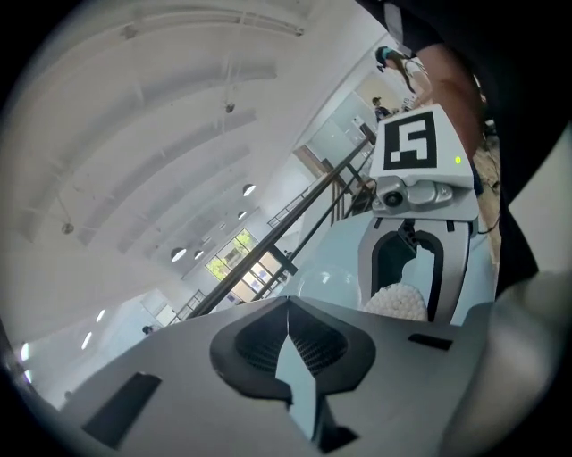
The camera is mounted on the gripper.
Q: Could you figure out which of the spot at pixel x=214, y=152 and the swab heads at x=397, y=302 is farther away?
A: The spot at pixel x=214, y=152
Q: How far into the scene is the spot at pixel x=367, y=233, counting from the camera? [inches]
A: ~5.6 in
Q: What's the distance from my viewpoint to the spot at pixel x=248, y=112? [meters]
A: ~3.086 m
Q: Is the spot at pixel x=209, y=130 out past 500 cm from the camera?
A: No
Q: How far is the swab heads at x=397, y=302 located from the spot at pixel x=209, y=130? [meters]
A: ~4.242 m
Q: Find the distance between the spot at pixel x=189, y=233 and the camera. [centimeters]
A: ~510.7 cm
